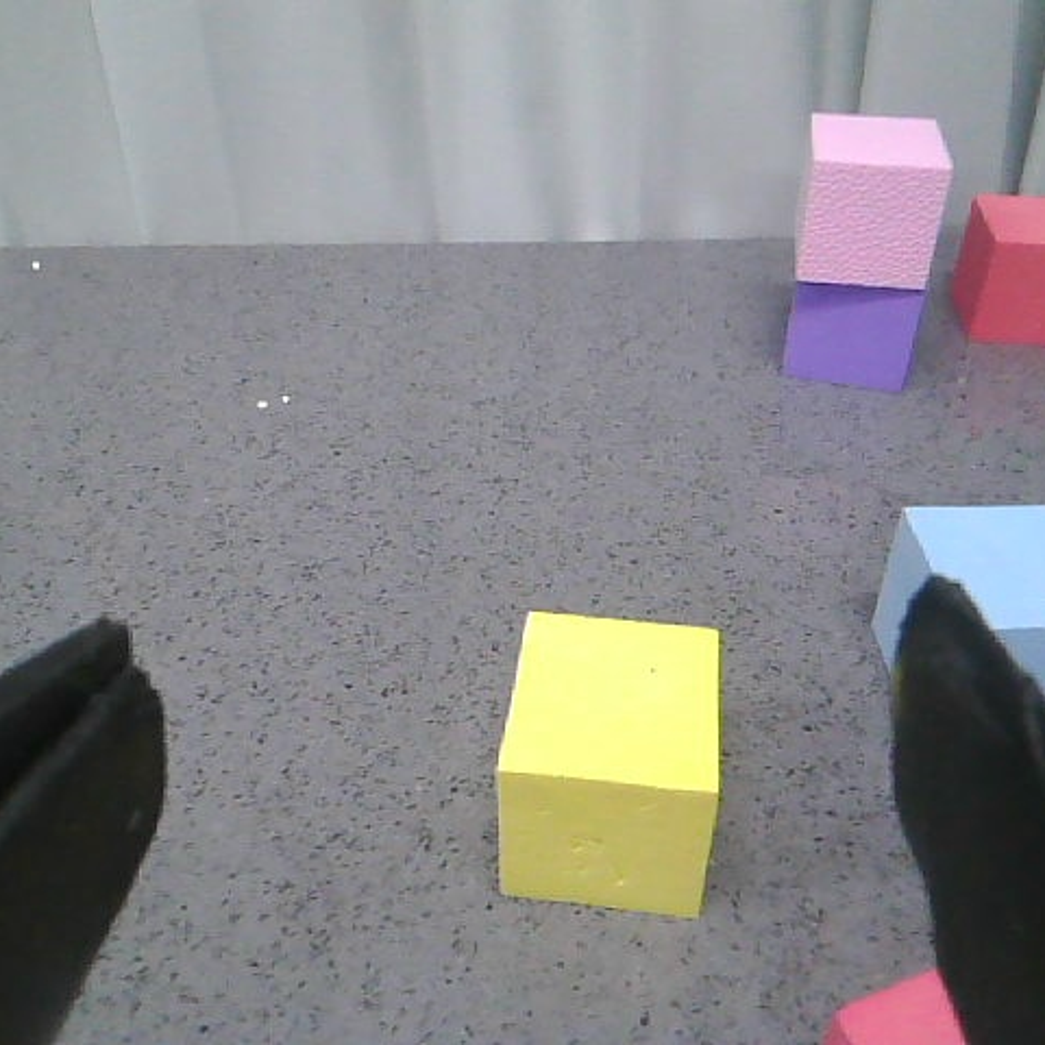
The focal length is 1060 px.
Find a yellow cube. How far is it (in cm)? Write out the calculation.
Position in the image: (612, 754)
Endpoints: (596, 905), (624, 621)
Apparent span = √((624 − 596)² + (905 − 621)²) = 285 px
Physical span ≈ 8.4 cm
Distance from the camera = focal length × physical span / apparent span = 1060 × 8.4 / 285 = 31.2 cm
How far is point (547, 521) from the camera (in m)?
0.463
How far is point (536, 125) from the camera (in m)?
0.645
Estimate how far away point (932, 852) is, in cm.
9.5
